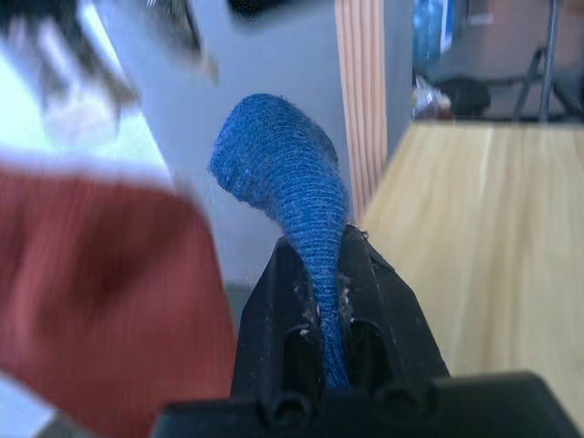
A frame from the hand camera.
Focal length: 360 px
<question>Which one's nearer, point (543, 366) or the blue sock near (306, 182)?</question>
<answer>blue sock near (306, 182)</answer>
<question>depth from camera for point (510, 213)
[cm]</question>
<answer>33.2</answer>
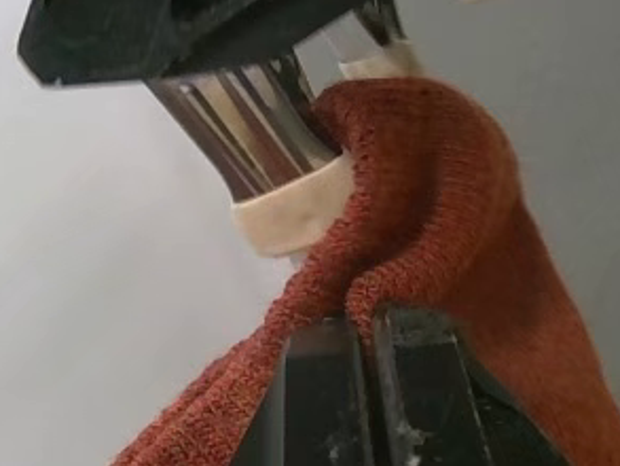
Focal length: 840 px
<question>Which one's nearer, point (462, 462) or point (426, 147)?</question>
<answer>point (462, 462)</answer>
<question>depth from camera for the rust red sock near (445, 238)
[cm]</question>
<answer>11.3</answer>
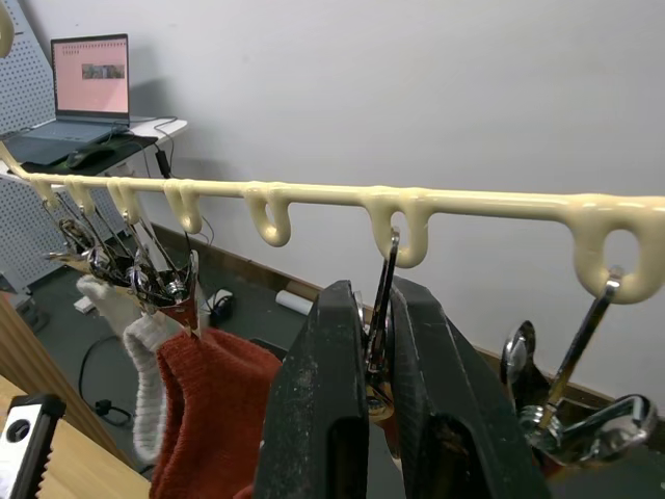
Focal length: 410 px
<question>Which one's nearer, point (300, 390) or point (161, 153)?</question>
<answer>point (300, 390)</answer>
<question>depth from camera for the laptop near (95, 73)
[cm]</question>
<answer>109.2</answer>
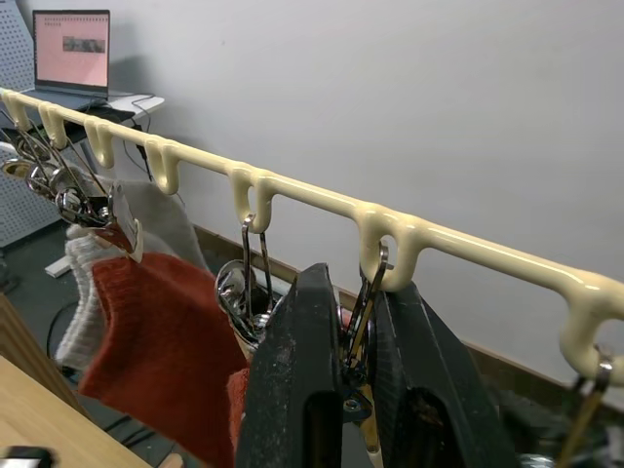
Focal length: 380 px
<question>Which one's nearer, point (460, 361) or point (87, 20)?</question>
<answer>point (460, 361)</answer>
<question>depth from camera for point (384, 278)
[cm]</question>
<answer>8.1</answer>
